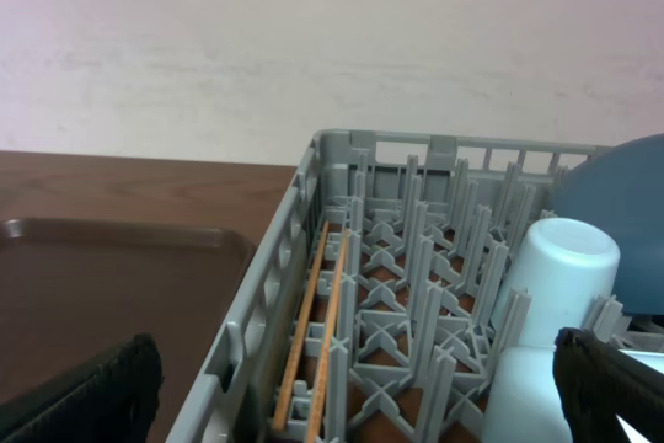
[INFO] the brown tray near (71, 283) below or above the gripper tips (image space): above
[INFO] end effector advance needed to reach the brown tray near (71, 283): 23 centimetres
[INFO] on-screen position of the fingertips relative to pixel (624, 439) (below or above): above
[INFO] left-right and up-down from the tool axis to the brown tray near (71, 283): 26 centimetres to the left and 13 centimetres down
